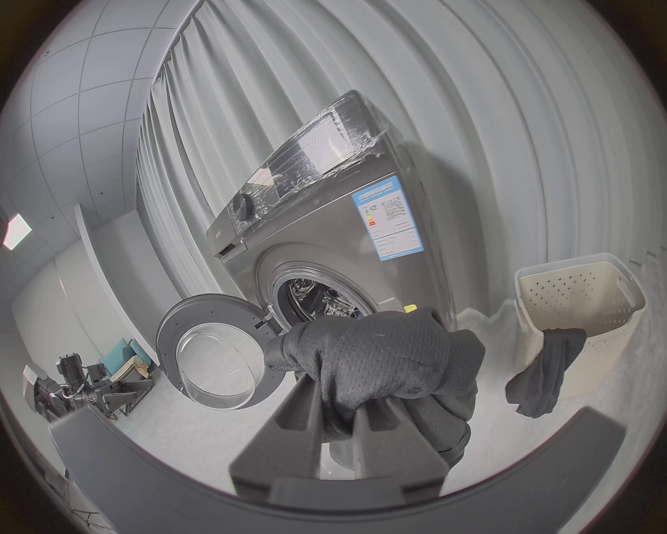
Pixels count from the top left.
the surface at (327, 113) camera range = 7.9 in
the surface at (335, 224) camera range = 11.2 in
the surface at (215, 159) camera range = 37.6 in
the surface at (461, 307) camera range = 29.9 in
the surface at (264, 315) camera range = 21.7 in
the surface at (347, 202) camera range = 10.0 in
